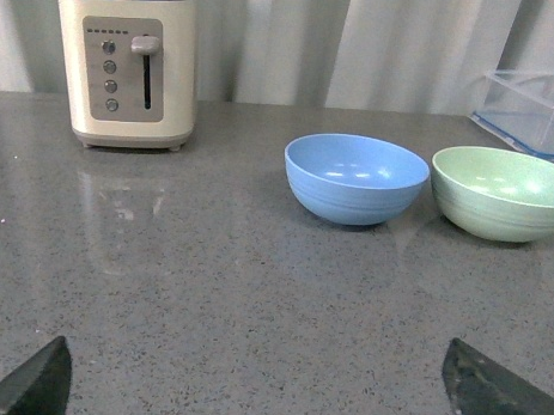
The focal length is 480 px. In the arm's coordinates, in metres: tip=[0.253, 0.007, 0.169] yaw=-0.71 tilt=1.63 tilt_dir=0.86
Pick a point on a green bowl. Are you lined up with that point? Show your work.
Green bowl: pixel (512, 214)
Spot straight below the gripper: below the picture
Offset right in the picture ≈ 0.243 m
Offset up in the picture ≈ 0.280 m
Picture right, in the arm's axes = (cos(yaw), sin(yaw)) = (cos(-0.71), sin(-0.71)) = (0.758, -0.652)
Picture up, in the arm's axes = (-sin(yaw), cos(yaw)) = (0.652, 0.758)
Move = offset right * picture right + offset up * picture up = 0.243 * (0.758, -0.652) + 0.280 * (0.652, 0.758) = (0.367, 0.054) m
New position = tip + move = (0.253, 0.007) + (0.367, 0.054) = (0.620, 0.061) m
Distance to move = sqrt(0.367^2 + 0.054^2) = 0.371 m
Lined up (within 0.02 m)? 0.371 >= 0.02, so no
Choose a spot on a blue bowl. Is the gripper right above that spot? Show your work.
Blue bowl: pixel (358, 172)
Spot straight below the gripper: below the picture
Offset right in the picture ≈ 0.152 m
Offset up in the picture ≈ 0.403 m
Picture right, in the arm's axes = (cos(yaw), sin(yaw)) = (cos(-0.71), sin(-0.71)) = (0.758, -0.652)
Picture up, in the arm's axes = (-sin(yaw), cos(yaw)) = (0.652, 0.758)
Move = offset right * picture right + offset up * picture up = 0.152 * (0.758, -0.652) + 0.403 * (0.652, 0.758) = (0.378, 0.206) m
New position = tip + move = (0.253, 0.007) + (0.378, 0.206) = (0.631, 0.213) m
Distance to move = sqrt(0.378^2 + 0.206^2) = 0.430 m
Lined up (within 0.02 m)? 0.430 >= 0.02, so no
